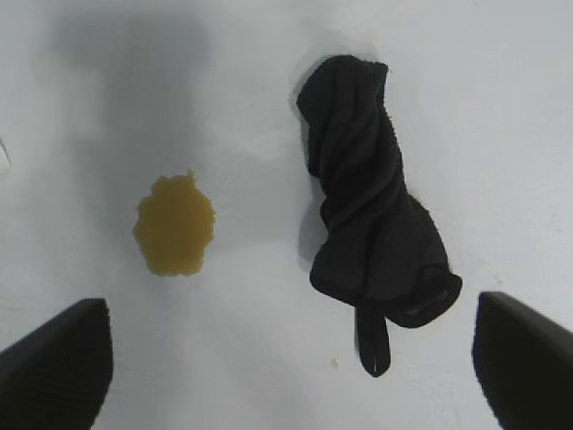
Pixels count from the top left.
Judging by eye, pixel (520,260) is 25.4 cm from the camera.
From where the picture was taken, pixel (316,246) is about 27.5 cm away.
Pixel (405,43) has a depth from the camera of 25.7 cm.
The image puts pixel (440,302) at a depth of 24.8 cm.
